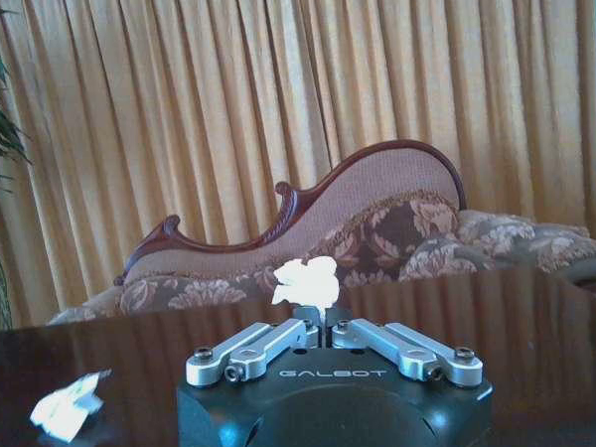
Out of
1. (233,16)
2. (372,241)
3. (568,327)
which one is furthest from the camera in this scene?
(233,16)

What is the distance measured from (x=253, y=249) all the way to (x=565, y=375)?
158.0 cm

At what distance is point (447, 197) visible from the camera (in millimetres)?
1715

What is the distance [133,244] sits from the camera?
2.49 meters

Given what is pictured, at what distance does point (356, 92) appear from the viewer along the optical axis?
2302 millimetres

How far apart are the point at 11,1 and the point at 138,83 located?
874 millimetres

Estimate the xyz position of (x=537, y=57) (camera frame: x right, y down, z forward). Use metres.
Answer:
(1.369, -0.952, 2.190)

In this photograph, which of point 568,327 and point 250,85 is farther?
point 250,85

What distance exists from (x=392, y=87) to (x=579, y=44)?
1.04m

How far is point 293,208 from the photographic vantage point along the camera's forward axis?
184.2 cm

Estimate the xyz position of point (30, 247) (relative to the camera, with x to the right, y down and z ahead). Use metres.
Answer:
(-1.722, 0.156, 2.486)

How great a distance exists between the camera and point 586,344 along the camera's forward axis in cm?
37.2

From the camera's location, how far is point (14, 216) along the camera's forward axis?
2462 millimetres

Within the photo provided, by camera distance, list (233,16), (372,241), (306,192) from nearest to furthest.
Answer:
(372,241)
(306,192)
(233,16)

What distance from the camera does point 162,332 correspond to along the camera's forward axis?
0.57 m

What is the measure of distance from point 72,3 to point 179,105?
0.85m

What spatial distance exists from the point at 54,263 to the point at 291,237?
65.74 inches

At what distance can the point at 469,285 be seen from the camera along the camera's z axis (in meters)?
0.57

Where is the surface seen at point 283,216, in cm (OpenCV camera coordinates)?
(-6.8, -3.6, 183.9)

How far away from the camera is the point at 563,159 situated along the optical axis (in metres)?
2.24

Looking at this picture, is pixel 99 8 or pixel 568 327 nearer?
pixel 568 327

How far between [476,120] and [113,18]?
2.21 m

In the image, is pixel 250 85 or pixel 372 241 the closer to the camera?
pixel 372 241
